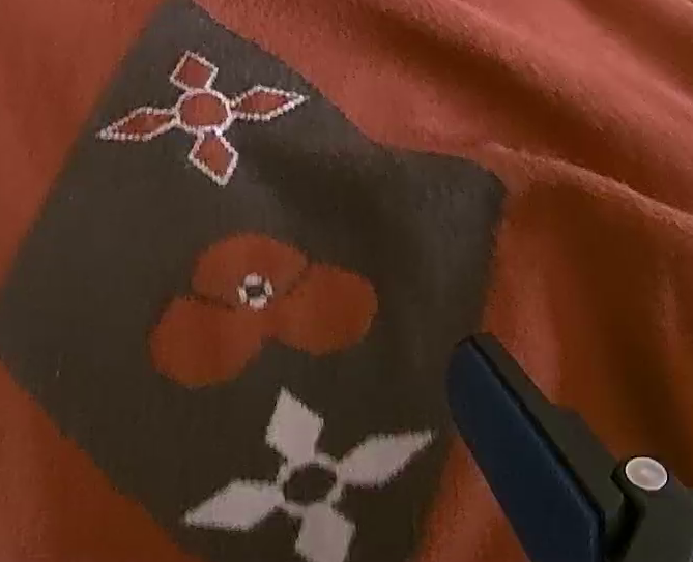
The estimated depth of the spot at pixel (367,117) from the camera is 9.0 inches.
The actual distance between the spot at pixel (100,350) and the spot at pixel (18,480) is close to 1.9 inches.
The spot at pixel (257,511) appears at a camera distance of 6.8 inches.
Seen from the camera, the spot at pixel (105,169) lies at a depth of 8.5 inches.
